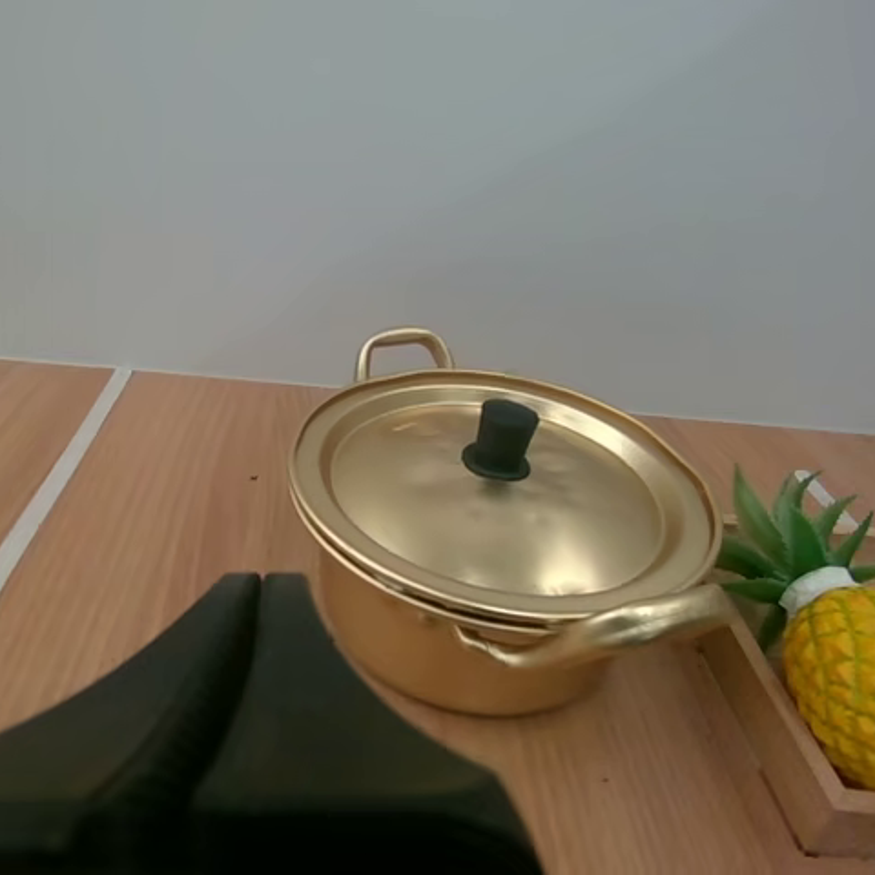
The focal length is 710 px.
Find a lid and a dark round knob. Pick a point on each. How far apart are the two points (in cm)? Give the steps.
Lid: pixel (502, 496), depth ≈ 26.9 cm
Dark round knob: pixel (505, 432), depth ≈ 27.0 cm
Offset across the image ≈ 2.4 cm
Depth offset = 27.0 - 26.9 = 0.1 cm
Total distance = √(offset across the image² + depth offset²) = √(2.4² + 0.1²) = 2.4 cm
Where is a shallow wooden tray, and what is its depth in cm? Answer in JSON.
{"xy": [833, 819], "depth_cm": 22.7}
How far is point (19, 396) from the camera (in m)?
0.453
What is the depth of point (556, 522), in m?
0.261
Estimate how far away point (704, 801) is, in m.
0.250
